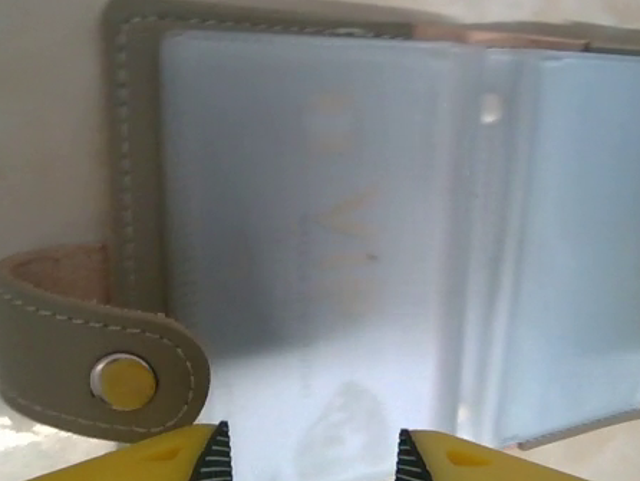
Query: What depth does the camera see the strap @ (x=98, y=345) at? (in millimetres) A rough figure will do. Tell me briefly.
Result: 86 mm, roughly.
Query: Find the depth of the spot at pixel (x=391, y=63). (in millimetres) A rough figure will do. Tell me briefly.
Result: Close to 116 mm.
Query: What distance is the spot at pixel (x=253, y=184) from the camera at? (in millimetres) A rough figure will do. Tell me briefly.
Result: Close to 108 mm.
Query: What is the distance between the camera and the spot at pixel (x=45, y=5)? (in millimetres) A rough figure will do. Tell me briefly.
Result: Its depth is about 90 mm.
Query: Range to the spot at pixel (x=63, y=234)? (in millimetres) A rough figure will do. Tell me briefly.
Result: Depth: 99 mm.
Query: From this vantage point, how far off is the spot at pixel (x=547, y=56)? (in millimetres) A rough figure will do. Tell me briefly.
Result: I'd say 130 mm.
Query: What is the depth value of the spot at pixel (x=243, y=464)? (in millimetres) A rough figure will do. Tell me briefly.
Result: The depth is 120 mm.
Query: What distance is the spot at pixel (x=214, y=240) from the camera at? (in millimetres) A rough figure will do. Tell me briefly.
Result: Somewhere near 105 mm.
